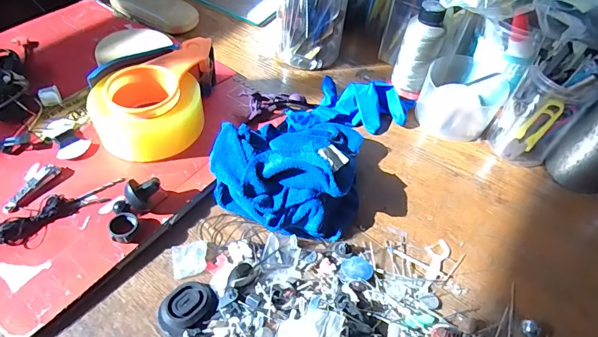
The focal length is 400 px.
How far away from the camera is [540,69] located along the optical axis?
1.453ft

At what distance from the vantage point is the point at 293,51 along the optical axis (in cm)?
58.3

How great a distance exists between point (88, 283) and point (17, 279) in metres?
0.062

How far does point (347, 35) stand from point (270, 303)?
487mm

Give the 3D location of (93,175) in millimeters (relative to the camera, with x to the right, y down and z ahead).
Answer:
(-221, 8, 419)

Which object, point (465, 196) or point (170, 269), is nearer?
point (170, 269)

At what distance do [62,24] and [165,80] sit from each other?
25.5 cm

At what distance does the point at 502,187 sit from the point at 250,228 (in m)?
0.300

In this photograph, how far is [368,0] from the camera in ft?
2.041

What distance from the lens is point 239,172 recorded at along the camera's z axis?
398 millimetres

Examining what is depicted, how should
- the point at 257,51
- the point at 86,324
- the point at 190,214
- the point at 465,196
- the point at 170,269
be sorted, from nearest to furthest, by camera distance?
the point at 86,324 < the point at 170,269 < the point at 190,214 < the point at 465,196 < the point at 257,51

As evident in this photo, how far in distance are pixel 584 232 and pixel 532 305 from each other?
0.123 metres

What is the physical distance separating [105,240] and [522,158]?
1.574 ft

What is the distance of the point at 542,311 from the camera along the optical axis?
0.384 m

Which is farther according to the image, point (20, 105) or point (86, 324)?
point (20, 105)

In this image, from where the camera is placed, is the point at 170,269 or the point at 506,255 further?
the point at 506,255

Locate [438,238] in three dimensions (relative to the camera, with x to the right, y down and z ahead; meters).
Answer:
(0.145, 0.074, 0.428)

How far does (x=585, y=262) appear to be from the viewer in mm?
422

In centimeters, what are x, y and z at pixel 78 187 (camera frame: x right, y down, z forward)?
(-22.9, 2.0, 40.4)

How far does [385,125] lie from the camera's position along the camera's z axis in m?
0.530

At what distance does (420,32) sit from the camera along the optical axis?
0.511 meters

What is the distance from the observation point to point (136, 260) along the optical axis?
369 mm

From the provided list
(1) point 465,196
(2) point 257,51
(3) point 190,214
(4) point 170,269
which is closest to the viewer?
(4) point 170,269
